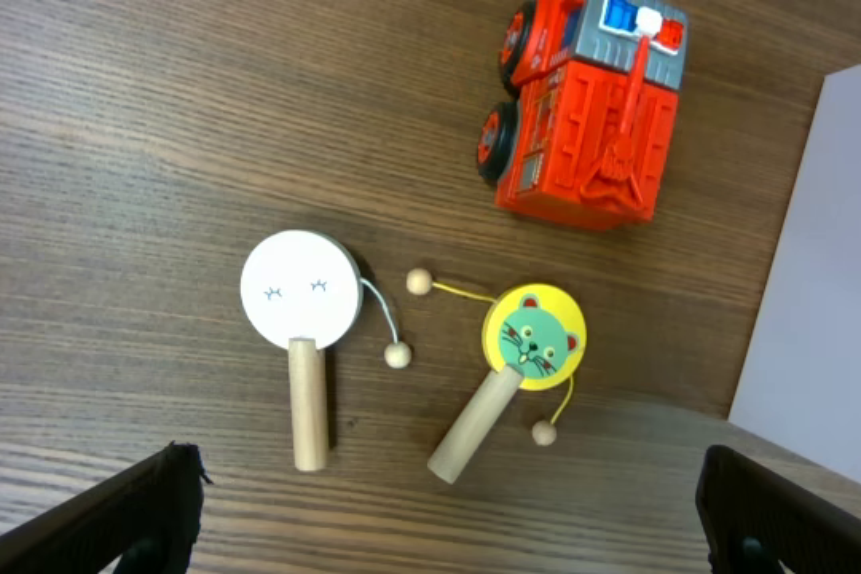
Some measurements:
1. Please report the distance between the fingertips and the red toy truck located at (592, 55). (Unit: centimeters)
14.5
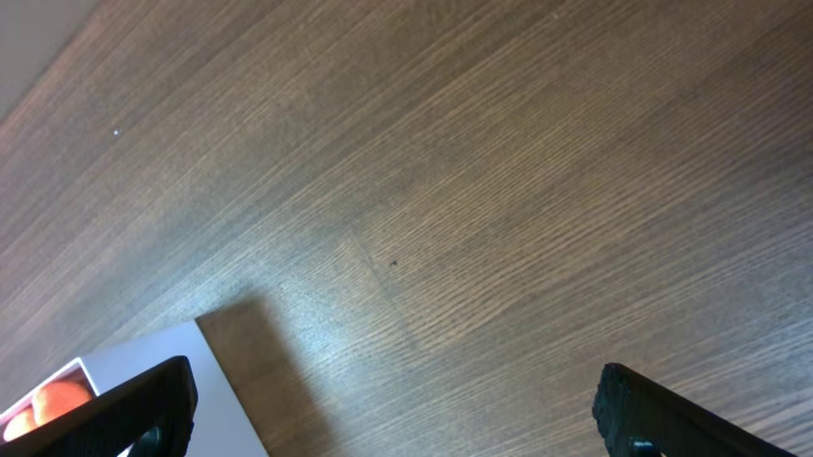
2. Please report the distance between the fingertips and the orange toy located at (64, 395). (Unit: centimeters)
29.1
